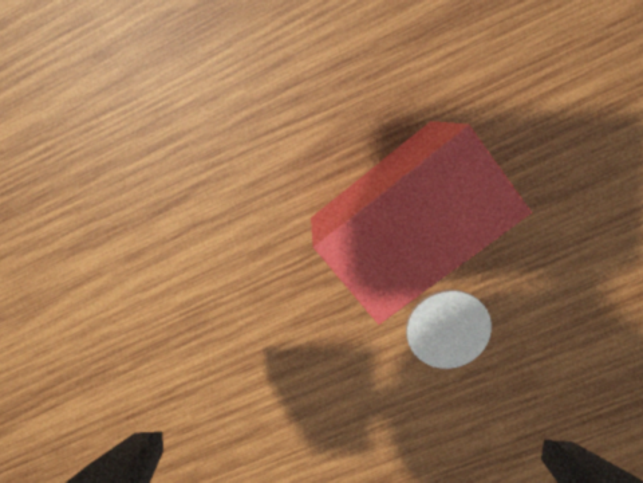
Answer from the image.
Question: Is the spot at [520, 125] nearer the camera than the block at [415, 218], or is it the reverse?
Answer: the block at [415, 218]

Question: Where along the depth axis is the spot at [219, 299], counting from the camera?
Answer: 14.3 cm

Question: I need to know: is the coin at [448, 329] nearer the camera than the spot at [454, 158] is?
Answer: no

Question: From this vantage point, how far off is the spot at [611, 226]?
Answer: 14.2 cm

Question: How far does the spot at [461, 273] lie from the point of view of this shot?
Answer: 14.4 cm

